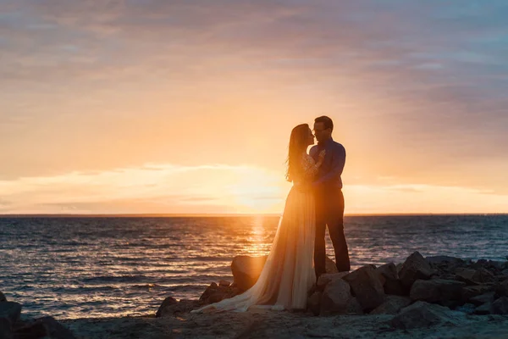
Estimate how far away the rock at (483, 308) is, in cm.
932.8
